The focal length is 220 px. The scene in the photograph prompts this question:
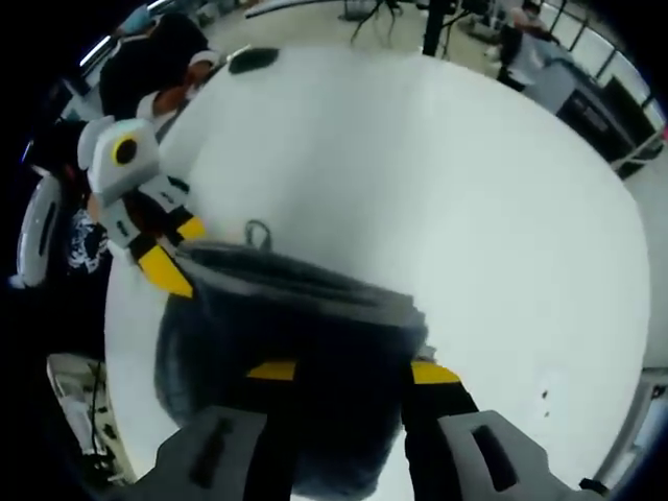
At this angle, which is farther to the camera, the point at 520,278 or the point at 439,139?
the point at 439,139

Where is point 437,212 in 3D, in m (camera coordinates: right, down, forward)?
(0.080, -0.043, 0.182)

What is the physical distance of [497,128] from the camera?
204 millimetres

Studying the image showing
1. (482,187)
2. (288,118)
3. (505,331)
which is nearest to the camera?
(505,331)

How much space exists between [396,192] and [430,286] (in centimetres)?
8.7

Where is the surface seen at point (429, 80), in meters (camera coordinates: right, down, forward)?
(0.117, -0.259, 0.224)

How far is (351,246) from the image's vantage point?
0.179m

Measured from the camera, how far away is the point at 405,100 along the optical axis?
0.214 m

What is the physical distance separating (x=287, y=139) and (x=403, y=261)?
0.569ft

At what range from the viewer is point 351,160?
19.6cm

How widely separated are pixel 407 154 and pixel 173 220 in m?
0.227

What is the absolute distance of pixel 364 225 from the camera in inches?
7.17

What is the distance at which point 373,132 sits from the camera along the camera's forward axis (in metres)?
0.203

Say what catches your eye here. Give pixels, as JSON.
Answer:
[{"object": "towel", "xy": [293, 343]}]

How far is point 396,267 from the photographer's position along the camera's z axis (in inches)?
6.85

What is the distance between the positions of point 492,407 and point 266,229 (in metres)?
0.271

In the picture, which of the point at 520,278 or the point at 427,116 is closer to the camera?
the point at 520,278

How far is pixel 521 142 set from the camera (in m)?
0.200
